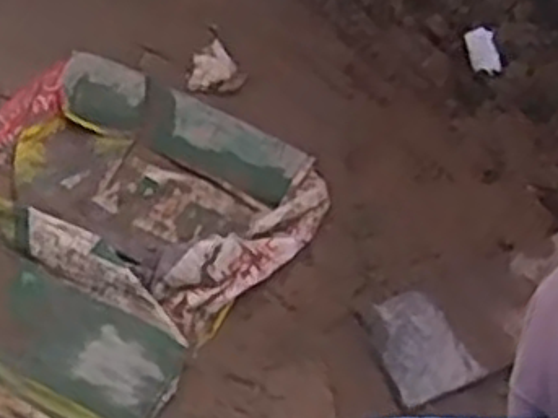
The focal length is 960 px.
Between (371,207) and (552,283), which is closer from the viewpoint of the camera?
(552,283)

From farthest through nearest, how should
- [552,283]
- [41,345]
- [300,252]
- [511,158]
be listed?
1. [511,158]
2. [300,252]
3. [41,345]
4. [552,283]

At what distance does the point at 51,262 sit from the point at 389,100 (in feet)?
1.407

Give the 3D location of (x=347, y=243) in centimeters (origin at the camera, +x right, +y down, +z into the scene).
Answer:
(6.6, 3.3, 96.3)

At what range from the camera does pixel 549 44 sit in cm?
114.1

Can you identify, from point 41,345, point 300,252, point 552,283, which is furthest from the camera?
point 300,252

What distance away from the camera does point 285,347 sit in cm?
89.3

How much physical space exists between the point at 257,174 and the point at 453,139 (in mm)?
229

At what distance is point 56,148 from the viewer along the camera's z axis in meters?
0.997

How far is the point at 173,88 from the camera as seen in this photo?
1056 millimetres

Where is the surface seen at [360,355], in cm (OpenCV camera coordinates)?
(7.3, 13.3, 89.6)

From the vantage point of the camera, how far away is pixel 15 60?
1.050 m

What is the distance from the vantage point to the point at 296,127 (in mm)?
1034

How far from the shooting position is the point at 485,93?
1.145m

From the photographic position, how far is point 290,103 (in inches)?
41.48

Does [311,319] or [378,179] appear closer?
[311,319]

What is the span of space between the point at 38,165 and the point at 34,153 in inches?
0.52

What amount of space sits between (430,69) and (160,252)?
1.335 ft

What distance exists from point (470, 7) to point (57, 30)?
19.54 inches

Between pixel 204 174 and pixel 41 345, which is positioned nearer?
pixel 41 345

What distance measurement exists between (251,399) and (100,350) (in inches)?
5.55

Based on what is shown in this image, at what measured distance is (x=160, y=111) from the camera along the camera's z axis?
103.4cm

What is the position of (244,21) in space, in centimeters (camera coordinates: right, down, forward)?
(-4.0, -21.8, 112.3)
